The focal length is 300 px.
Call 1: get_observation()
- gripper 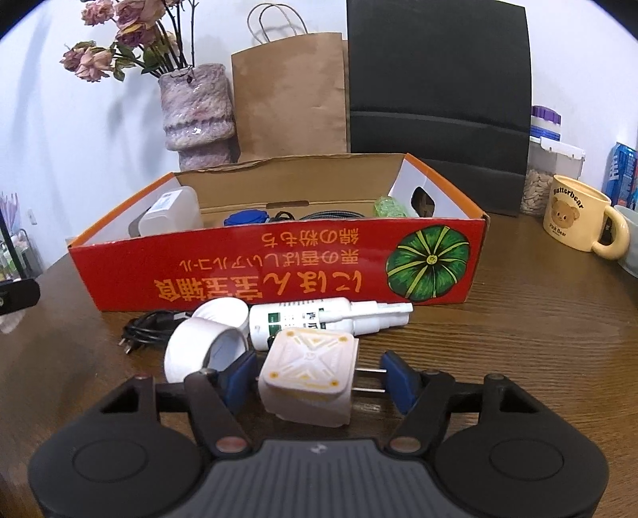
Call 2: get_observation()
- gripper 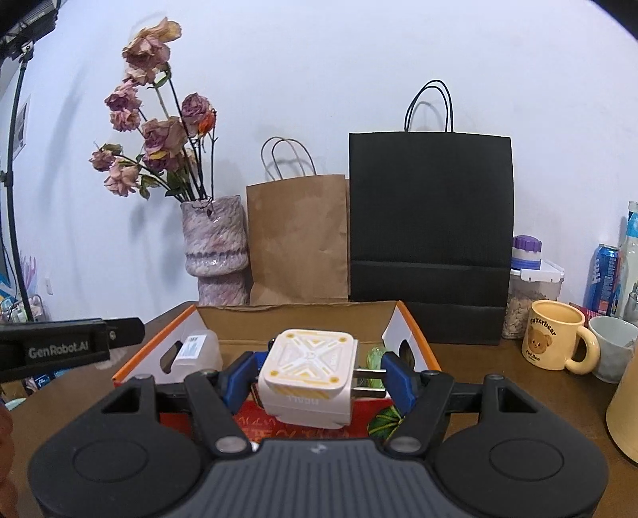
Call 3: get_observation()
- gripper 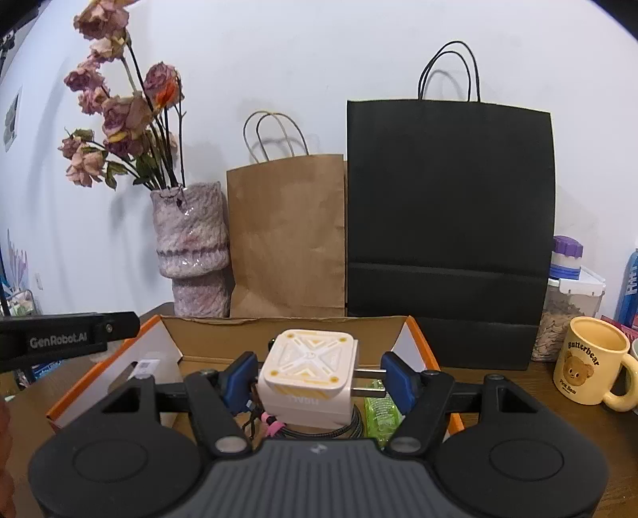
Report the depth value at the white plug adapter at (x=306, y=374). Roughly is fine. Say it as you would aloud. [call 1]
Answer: twelve centimetres
